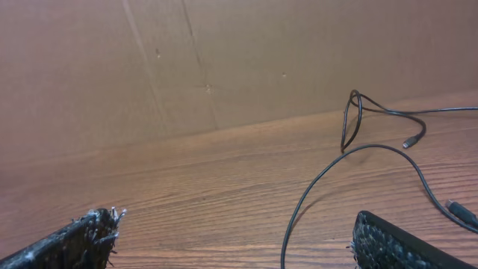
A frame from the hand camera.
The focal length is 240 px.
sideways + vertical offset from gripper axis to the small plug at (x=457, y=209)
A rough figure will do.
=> Right: 0.25 m, then down: 0.12 m
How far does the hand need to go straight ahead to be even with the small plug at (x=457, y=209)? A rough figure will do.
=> 0.14 m
